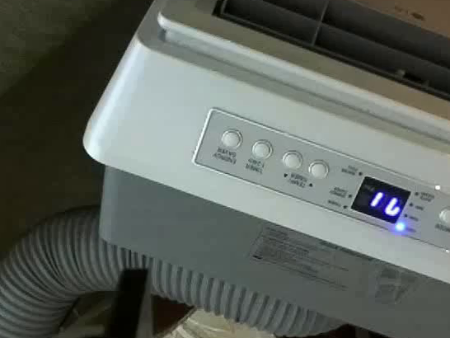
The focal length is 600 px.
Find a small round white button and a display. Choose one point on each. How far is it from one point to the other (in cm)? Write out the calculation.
Small round white button: pixel (260, 148), depth: about 47.7 cm
Display: pixel (382, 199), depth: about 48.7 cm
Gap across the image: about 10.6 cm
Depth gap = 48.7 - 47.7 = 1.0 cm
Distance = sqrt(gap across the image^2 + depth gap^2) = sqrt(10.6^2 + 1.0^2) = 10.6 cm
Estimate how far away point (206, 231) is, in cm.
55.2
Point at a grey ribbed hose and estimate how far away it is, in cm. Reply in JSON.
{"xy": [63, 264], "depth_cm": 85.2}
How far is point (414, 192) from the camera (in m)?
0.483
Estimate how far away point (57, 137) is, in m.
1.431
